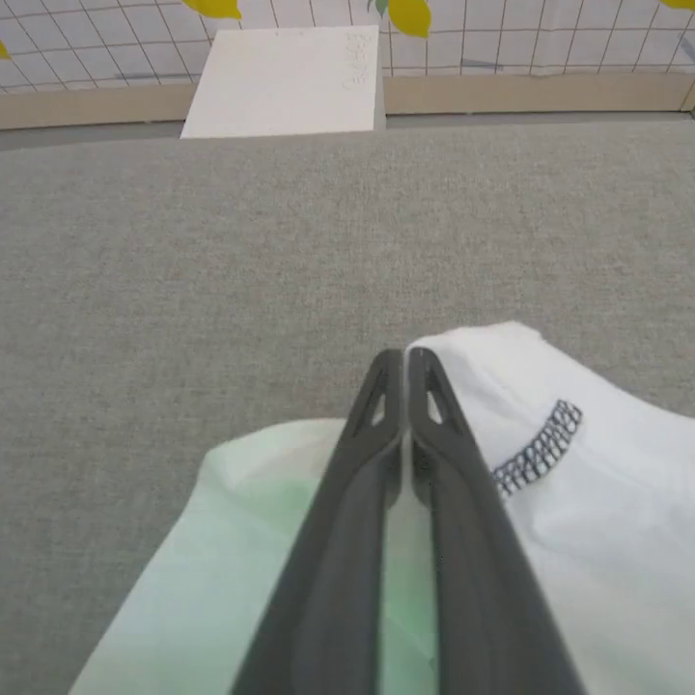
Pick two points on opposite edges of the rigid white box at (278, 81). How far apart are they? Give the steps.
Real span ≈ 23.5 cm
Opposite edges: (198, 85), (382, 77)
Apparent span = √((382 − 198)² + (85 − 77)²) = 184 px
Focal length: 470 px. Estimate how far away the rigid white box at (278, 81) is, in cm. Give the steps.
Depth = focal length × real span / apparent span = 470 × 23.5 / 184 = 60.0 cm
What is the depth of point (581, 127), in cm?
20.0
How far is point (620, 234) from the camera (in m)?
0.166
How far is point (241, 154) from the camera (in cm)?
20.3
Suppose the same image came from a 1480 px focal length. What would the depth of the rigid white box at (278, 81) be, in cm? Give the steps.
Depth = focal length × real span / apparent span = 1480 × 23.5 / 184 = 189.0 cm
